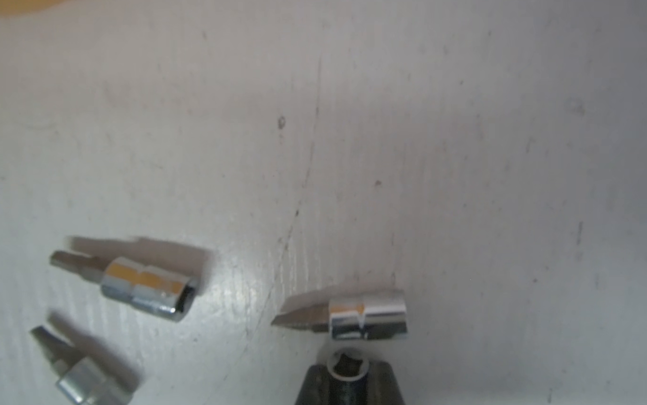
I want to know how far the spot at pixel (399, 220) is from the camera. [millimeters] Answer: 87 mm
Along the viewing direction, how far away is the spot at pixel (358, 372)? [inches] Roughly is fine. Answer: 4 in
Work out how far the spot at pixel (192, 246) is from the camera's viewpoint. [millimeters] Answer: 88 mm
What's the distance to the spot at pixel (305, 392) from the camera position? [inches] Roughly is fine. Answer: 3 in
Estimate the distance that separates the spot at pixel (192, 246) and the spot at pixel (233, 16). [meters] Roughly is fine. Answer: 0.06 m
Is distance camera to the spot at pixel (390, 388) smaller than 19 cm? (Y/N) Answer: Y
